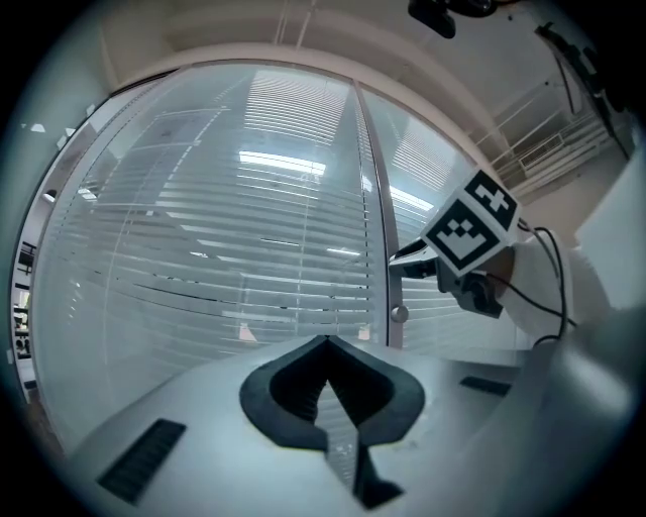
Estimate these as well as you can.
How far away from the viewer does the point at column 336, row 350 sit?
[A] 3.5 centimeters
[B] 2.2 centimeters
[C] 8.8 centimeters
[D] 5.5 centimeters
Answer:
C
What's the distance to the point at column 414, row 250 from the camera position?
[A] 12.0 centimeters
[B] 24.4 centimeters
Answer:
B
I'd like to know which is nearer the camera: the point at column 272, row 335 or the point at column 254, row 172.
[A] the point at column 272, row 335
[B] the point at column 254, row 172
Answer:
A
Let me know the depth of the point at column 342, row 160.
[A] 52.8 centimeters
[B] 81.3 centimeters
[C] 34.3 centimeters
Answer:
C
